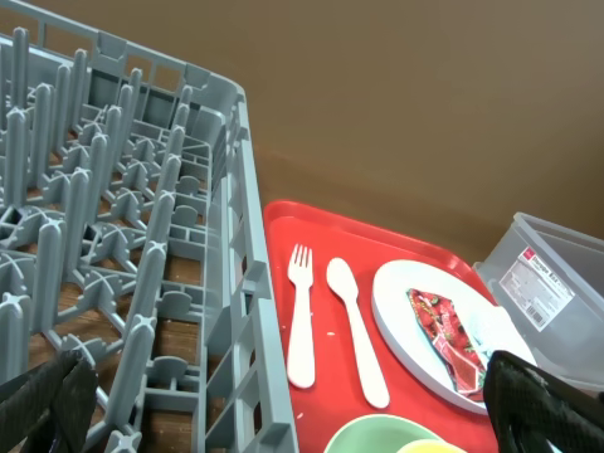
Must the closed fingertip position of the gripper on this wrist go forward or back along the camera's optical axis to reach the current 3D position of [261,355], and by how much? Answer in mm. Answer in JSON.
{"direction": "forward", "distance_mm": 91}

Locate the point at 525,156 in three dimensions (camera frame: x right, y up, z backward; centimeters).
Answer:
(38.1, 11.9, -70.4)

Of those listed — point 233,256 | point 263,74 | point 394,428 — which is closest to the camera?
point 394,428

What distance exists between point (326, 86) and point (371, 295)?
0.324 meters

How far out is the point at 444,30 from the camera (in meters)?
0.560

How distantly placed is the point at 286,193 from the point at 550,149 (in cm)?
48.2

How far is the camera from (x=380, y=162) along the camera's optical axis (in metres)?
0.670

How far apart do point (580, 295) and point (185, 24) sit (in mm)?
544

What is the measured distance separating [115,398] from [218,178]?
247 millimetres

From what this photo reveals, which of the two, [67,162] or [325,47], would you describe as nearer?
[67,162]

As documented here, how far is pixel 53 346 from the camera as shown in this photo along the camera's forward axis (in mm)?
235

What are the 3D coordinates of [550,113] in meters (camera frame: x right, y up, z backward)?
(0.398, 0.181, -0.661)

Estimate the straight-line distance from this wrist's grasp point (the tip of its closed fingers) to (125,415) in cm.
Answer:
15.9

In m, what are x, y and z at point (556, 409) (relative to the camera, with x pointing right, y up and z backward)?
(0.044, -0.031, -0.071)

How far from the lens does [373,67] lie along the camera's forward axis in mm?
576

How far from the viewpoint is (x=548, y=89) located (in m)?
0.635

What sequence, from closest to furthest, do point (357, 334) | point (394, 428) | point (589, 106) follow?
point (394, 428)
point (357, 334)
point (589, 106)

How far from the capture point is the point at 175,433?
0.772ft

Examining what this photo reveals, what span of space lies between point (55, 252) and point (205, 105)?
0.317 metres

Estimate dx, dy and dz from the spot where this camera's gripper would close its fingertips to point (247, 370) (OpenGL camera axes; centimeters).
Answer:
(-2.5, -4.1, -11.5)

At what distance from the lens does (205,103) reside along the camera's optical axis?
47.8cm

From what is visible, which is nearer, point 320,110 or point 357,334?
point 357,334

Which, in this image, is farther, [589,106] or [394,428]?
[589,106]

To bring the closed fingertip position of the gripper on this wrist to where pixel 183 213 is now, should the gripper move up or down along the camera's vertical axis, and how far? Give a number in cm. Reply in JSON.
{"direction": "up", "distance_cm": 4.6}

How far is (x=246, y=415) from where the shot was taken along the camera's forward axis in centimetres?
19.3

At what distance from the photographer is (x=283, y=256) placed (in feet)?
1.363

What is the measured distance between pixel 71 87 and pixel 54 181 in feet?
0.450
